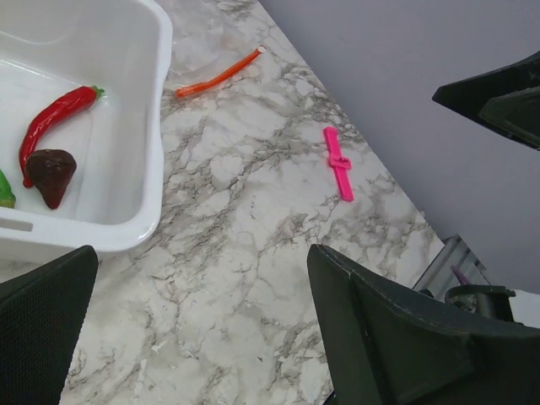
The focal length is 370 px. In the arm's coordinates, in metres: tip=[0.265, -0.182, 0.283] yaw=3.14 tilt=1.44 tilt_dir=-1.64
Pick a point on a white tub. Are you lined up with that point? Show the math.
White tub: pixel (38, 46)
Where the gripper would land if lowered vertically: (84, 356)
Offset right in the picture ≈ -0.125 m
Offset up in the picture ≈ 0.344 m
Picture right, in the arm's axes = (cos(yaw), sin(yaw)) = (cos(3.14), sin(3.14)) = (-1.000, 0.002)
Picture up, in the arm's axes = (-sin(yaw), cos(yaw)) = (-0.002, -1.000)
Move = offset right × picture right + offset up × picture up = -0.125 × (-1.000, 0.002) + 0.344 × (-0.002, -1.000) = (0.124, -0.344) m
Target = tip + move = (0.265, -0.182) + (0.124, -0.344) = (0.389, -0.526) m
Distance to move = √(0.124² + (-0.344)²) = 0.366 m
Lined up (within 0.02 m)? 0.366 ≥ 0.02, so no
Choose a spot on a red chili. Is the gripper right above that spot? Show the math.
Red chili: pixel (83, 96)
Where the gripper would land if lowered vertically: (84, 356)
Offset right in the picture ≈ -0.060 m
Offset up in the picture ≈ 0.296 m
Picture right, in the arm's axes = (cos(yaw), sin(yaw)) = (cos(3.14), sin(3.14)) = (-1.000, 0.002)
Picture up, in the arm's axes = (-sin(yaw), cos(yaw)) = (-0.002, -1.000)
Move = offset right × picture right + offset up × picture up = -0.060 × (-1.000, 0.002) + 0.296 × (-0.002, -1.000) = (0.059, -0.296) m
Target = tip + move = (0.265, -0.182) + (0.059, -0.296) = (0.324, -0.478) m
Distance to move = √(0.059² + (-0.296)²) = 0.302 m
Lined up (within 0.02 m)? 0.302 ≥ 0.02, so no
